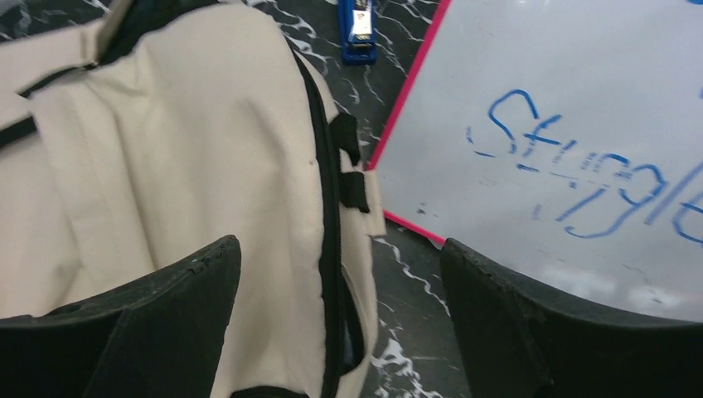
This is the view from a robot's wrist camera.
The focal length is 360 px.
Query: Give me the direct distance from the surface at 70,54 to the surface at 463,55. Use millimeters.
Result: Around 278 mm
Query: What's the distance to the surface at 564,20 from the camera position in millimeters?
Result: Around 196 mm
Query: Give me the range from the camera to the surface at 526,145. Use millimeters.
Result: Around 236 mm
Query: Let me know the depth of the surface at 70,54. Use millimeters.
Result: Around 259 mm
Query: Camera distance of the surface at 376,118 in millimeters?
Result: Around 331 mm
Query: Can you tell how far the surface at 463,55 is from the camera in millimeters?
Result: Around 221 mm
Query: what is distance of the surface at 191,63 to the camera
Use millimeters.
Result: Around 200 mm
Query: If you measured straight from the surface at 191,63 to the surface at 376,118 with a ruler, what would you get in millimeters?
Result: Around 174 mm
